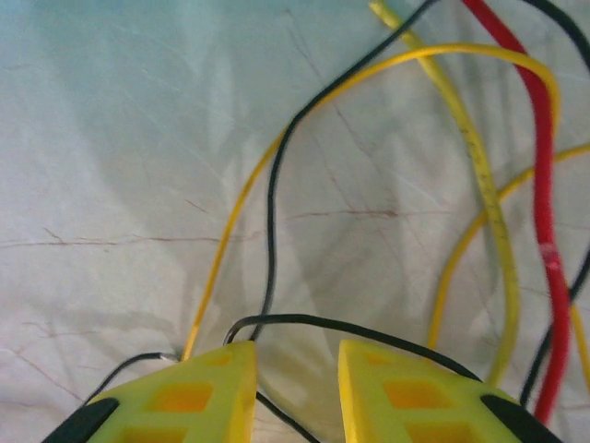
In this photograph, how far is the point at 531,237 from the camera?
85mm

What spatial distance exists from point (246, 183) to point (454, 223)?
0.053 metres

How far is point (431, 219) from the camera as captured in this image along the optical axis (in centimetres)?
8.9

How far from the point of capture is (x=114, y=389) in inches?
2.66

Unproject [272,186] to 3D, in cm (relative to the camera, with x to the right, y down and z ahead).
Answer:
(-0.5, -0.9, 9.6)

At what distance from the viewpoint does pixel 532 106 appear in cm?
8.3

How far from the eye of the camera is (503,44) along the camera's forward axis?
83mm

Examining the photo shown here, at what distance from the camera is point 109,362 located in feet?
0.353

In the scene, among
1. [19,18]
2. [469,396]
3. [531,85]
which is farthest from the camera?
[19,18]

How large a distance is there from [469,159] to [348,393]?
0.062m

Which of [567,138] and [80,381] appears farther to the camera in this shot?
[80,381]

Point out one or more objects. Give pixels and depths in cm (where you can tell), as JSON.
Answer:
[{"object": "bench", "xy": [111, 138], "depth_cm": 10.3}, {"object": "black strand", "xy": [350, 325]}]

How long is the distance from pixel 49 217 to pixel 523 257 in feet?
0.428

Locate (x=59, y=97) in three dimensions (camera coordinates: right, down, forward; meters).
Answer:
(-0.068, -0.037, 0.105)

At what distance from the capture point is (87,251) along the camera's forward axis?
0.349 ft

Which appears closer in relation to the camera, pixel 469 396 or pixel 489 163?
pixel 469 396

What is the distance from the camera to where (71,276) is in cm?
10.8

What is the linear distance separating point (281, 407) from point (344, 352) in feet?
0.096
